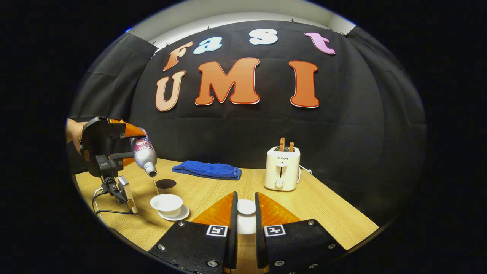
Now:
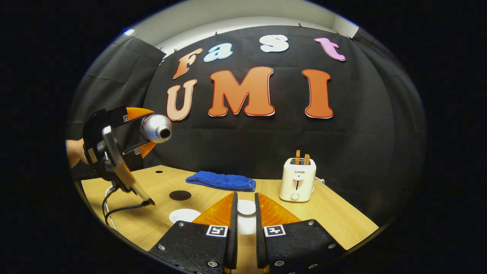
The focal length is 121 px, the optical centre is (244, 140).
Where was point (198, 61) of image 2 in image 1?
[187, 53]
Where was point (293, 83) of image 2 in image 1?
[279, 74]
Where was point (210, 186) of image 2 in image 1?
[195, 175]
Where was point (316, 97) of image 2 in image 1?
[302, 87]
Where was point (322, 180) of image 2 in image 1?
[309, 171]
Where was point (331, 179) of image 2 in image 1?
[318, 170]
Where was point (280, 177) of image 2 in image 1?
[264, 165]
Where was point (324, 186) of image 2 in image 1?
[311, 176]
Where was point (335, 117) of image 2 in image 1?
[321, 106]
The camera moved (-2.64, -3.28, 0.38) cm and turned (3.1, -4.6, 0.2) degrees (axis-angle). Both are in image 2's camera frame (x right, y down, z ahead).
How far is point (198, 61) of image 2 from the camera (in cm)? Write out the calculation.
Match in image 1: (187, 53)
Lens distortion: too large to triangulate
Estimated depth ≈ 69.7 cm
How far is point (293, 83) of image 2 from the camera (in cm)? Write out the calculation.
Match in image 1: (279, 74)
Lens distortion: too large to triangulate
Estimated depth ≈ 50.7 cm
